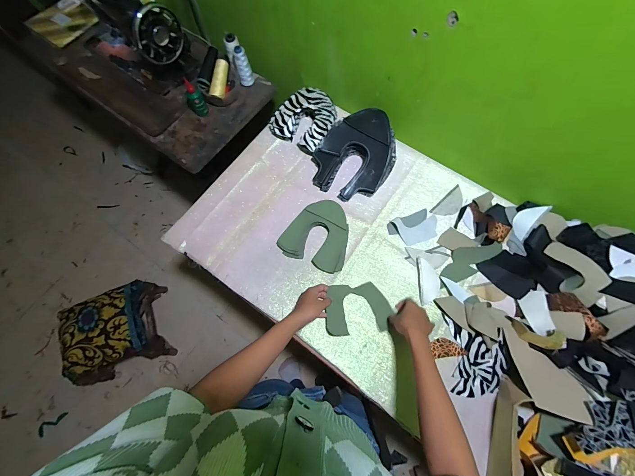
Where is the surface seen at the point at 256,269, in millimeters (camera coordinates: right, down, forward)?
(-154, 80, 722)

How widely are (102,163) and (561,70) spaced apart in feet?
7.429

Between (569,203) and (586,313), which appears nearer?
(586,313)

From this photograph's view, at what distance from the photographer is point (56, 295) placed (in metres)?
1.550

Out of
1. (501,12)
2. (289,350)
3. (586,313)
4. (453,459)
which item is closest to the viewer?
(453,459)

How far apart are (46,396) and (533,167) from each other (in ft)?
7.035

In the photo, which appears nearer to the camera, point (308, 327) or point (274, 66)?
point (308, 327)

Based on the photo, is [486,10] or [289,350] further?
[289,350]

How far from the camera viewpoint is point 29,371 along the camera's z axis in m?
1.373

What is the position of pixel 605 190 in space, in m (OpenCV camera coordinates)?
(0.597, -0.097, 0.586)

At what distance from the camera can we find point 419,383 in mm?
460

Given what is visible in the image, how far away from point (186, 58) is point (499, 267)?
106.6 centimetres

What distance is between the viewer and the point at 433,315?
2.175 feet

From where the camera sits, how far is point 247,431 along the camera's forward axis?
0.263 meters

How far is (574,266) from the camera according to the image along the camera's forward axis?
627 millimetres

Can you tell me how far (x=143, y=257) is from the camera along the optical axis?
161.7cm

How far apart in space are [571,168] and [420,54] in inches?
15.57

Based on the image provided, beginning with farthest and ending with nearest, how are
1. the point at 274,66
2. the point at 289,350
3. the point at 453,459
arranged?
the point at 289,350
the point at 274,66
the point at 453,459

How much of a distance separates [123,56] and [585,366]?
1558mm

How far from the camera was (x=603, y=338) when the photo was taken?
0.586 metres

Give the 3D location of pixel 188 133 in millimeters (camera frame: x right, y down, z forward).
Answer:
(-402, -325, 882)

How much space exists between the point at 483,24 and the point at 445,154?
32.0 centimetres

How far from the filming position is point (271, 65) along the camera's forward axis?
0.902 m
